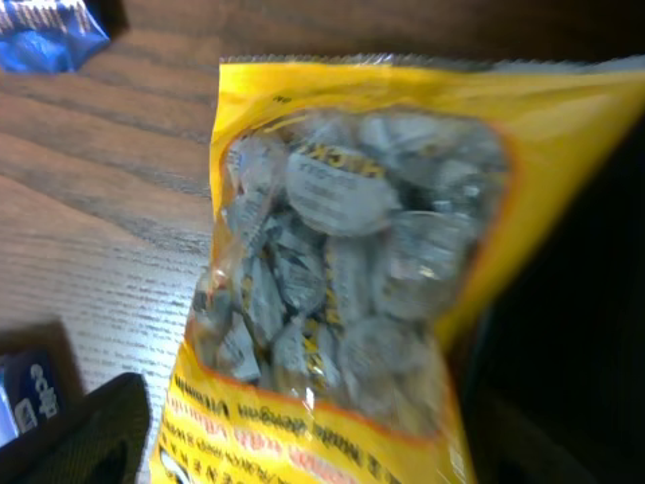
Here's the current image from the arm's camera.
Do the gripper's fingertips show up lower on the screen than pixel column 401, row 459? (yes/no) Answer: No
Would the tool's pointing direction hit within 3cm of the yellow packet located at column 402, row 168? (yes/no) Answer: No
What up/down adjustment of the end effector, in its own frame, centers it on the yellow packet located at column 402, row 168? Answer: Up 4.6cm
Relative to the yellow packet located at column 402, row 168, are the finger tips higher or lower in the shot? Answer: Lower
